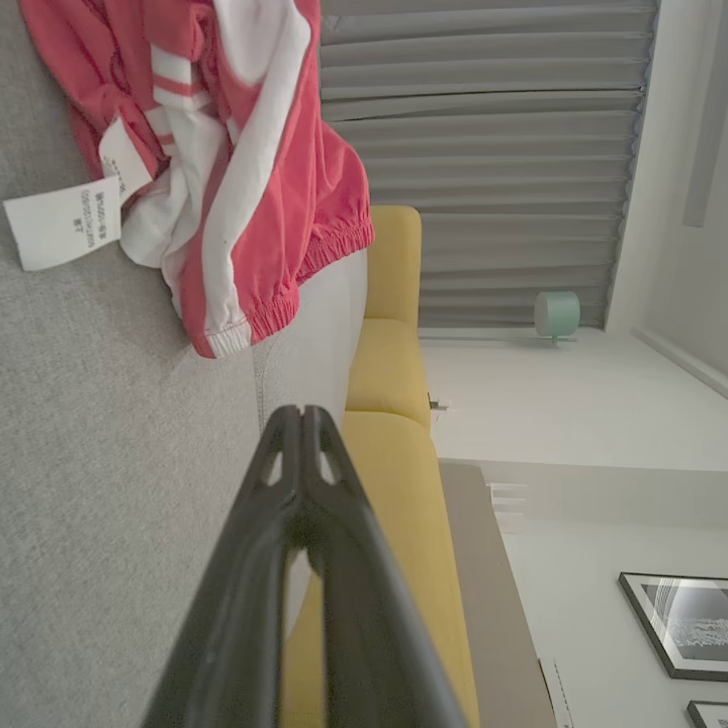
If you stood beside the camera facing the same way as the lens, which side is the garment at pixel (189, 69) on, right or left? left
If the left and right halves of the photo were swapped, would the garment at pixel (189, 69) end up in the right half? yes
